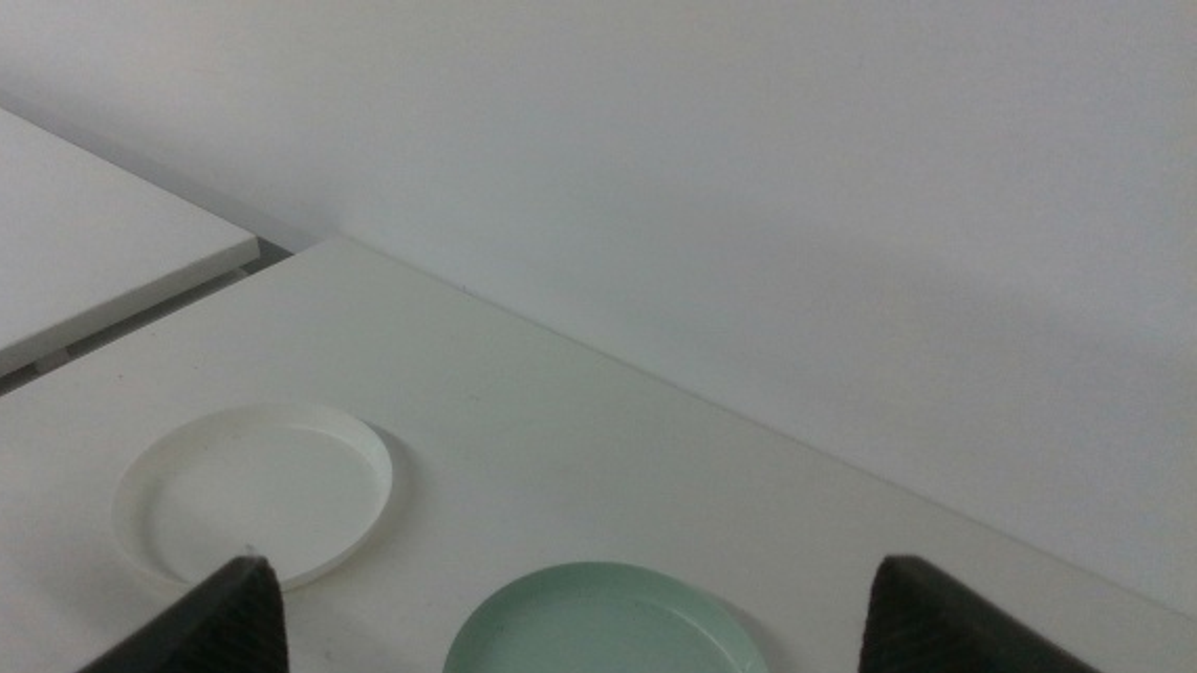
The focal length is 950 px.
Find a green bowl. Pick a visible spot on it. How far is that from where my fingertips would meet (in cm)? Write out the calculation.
Where the fingertips would meet: at (570, 637), depth ~ 11.9 cm
Green bowl: at (613, 671), depth ~ 55.6 cm
Forward = object depth - fingertip depth = 55.6 - 11.9 = 43.7 cm
Right of the fingertips ~ 5.2 cm
Down from the fingertips ~ 13.8 cm
Distance = sqrt(forward**2 + right**2 + down**2) = sqrt(43.7**2 + 5.2**2 + 13.8**2) = 46.1 cm
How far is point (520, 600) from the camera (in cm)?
58.8
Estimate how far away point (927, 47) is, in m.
0.545
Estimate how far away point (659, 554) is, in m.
0.641
